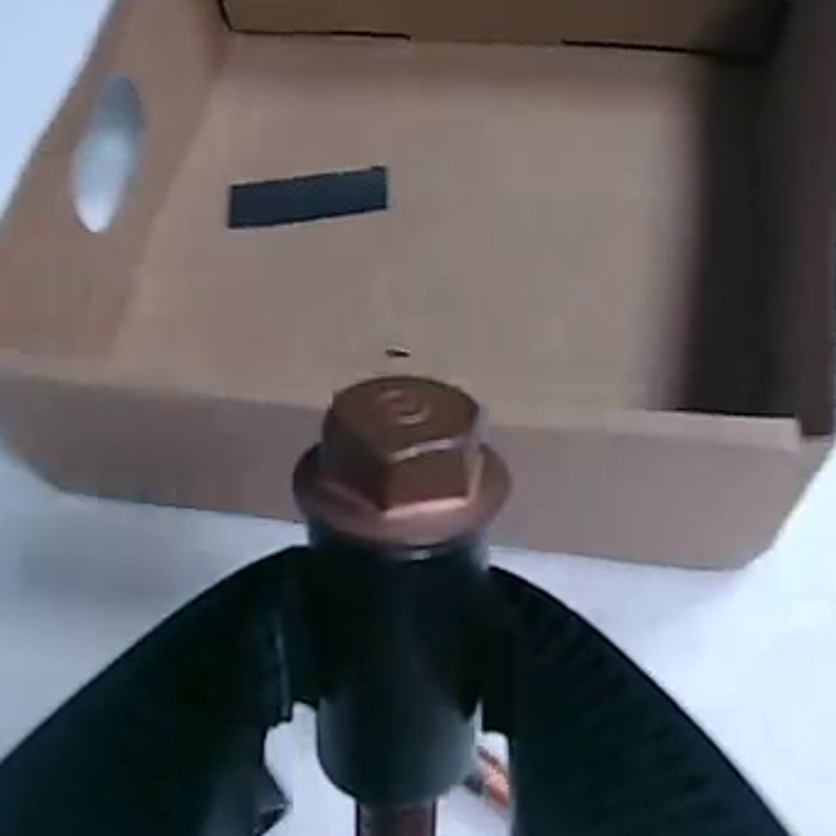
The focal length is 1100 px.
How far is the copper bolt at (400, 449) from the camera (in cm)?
11.9
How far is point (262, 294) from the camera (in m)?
0.330
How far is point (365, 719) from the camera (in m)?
0.130
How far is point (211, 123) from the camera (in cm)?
36.6
